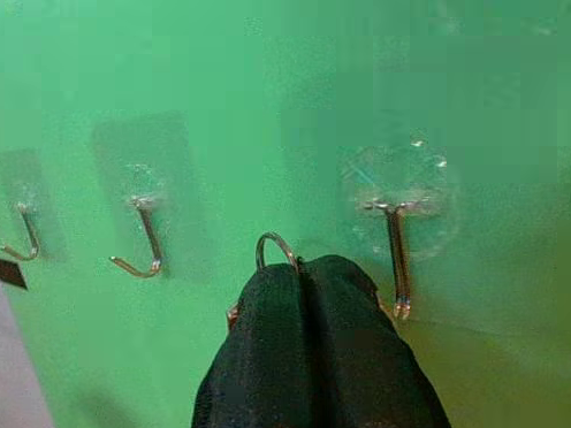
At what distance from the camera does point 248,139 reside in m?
0.115

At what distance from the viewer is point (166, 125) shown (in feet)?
0.438

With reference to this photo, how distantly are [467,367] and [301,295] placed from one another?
3.9 centimetres

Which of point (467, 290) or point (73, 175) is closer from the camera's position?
point (467, 290)

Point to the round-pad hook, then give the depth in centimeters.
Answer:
(397, 255), 9.8 centimeters

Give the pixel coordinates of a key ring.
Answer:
(274, 244)

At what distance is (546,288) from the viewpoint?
3.27 inches

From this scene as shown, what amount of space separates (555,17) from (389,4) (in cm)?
2.6

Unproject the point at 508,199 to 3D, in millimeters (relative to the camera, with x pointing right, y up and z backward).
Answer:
(38, 2, -82)

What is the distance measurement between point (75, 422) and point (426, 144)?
289mm

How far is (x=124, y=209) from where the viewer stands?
16.2 cm

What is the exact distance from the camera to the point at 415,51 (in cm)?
8.4

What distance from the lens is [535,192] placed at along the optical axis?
0.079 metres

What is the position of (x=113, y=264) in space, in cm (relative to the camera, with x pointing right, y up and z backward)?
(-6.8, -2.0, -17.9)

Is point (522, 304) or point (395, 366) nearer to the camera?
point (395, 366)

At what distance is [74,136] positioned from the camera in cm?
16.8

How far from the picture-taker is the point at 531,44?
73 mm

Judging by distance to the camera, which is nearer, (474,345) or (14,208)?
(474,345)

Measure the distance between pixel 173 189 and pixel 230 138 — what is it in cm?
3.2
